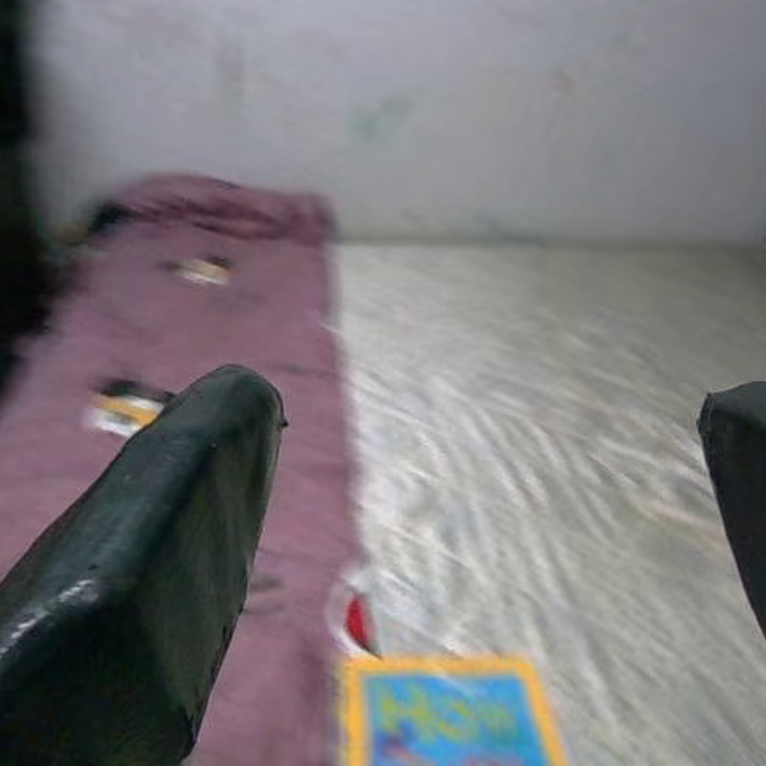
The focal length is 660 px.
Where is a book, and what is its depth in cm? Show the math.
Position in the image: (446, 715)
Edges: (339, 707), (549, 707)
Size in pixels = 549 - 339 = 210 px
True size ~ 16.0 cm
Distance = focal length * true size / size in pixels = 660 * 16.0 / 210 = 50.3 cm
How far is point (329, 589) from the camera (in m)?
0.561
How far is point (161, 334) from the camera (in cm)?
95.6
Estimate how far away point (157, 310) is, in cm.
102.0
